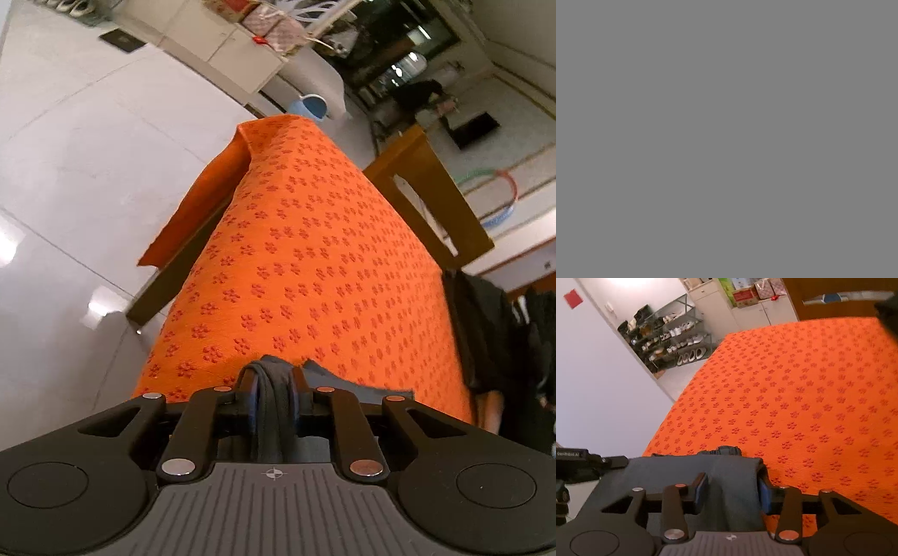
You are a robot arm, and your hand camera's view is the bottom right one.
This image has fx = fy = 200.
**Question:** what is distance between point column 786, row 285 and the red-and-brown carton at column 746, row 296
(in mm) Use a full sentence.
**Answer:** Between point column 786, row 285 and the red-and-brown carton at column 746, row 296, the distance is 1794 mm.

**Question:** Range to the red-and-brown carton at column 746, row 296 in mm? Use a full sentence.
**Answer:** Relative to the camera, the red-and-brown carton at column 746, row 296 sits at a depth of 1915 mm.

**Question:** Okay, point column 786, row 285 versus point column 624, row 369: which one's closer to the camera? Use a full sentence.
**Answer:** Comparing point column 786, row 285 with point column 624, row 369, the nearer to the camera is point column 786, row 285.

